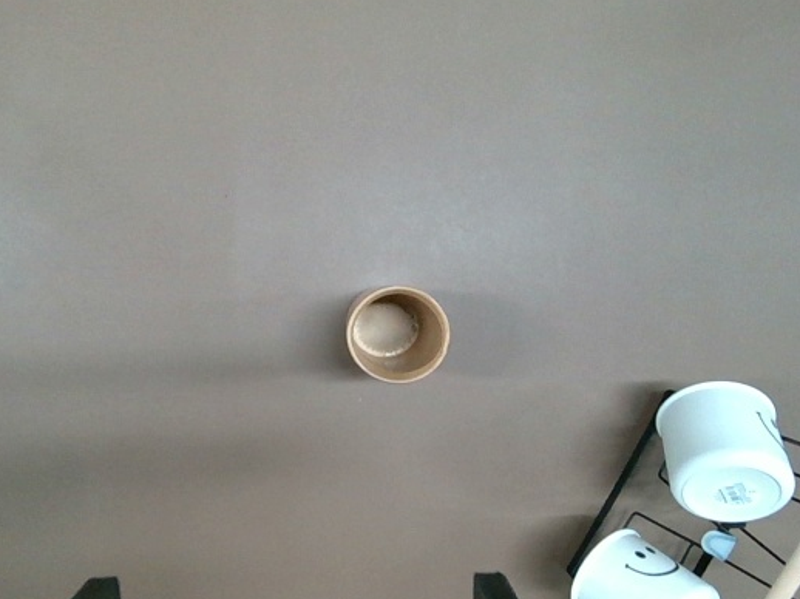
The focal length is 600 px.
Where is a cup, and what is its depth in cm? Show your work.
Position in the image: (729, 470)
Opposite edges: (707, 383), (742, 521)
Apparent size = sqrt((742 - 707)^2 + (521 - 383)^2) = 142 px
Physical size ≈ 11.7 cm
Distance from the camera = focal length * physical size / apparent size = 600 * 11.7 / 142 = 49.4 cm
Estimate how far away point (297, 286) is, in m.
0.596
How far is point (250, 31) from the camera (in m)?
0.562
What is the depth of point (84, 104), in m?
0.571
